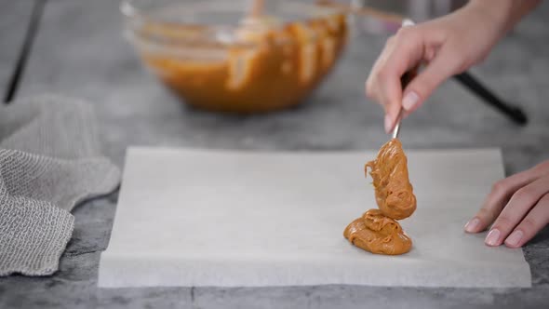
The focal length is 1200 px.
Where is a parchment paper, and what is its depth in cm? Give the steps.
Position in the image: (296, 222)
Endpoints: (117, 219), (519, 252)
Span in the image = sqrt((519 - 117)^2 + (252 - 219)^2) = 403 px
Actual span: about 36.0 cm
Distance = focal length * actual span / span in the image = 1200 * 36.0 / 403 = 107.2 cm
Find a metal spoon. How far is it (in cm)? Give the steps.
Position in the image: (404, 85)
Endpoints: (397, 137), (411, 20)
Span in the image = sqrt((411 - 397)^2 + (137 - 20)^2) = 118 px
Actual span: about 10.8 cm
Distance = focal length * actual span / span in the image = 1200 * 10.8 / 118 = 109.8 cm
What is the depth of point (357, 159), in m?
1.209
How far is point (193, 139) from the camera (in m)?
1.285
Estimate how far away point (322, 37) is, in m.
1.279
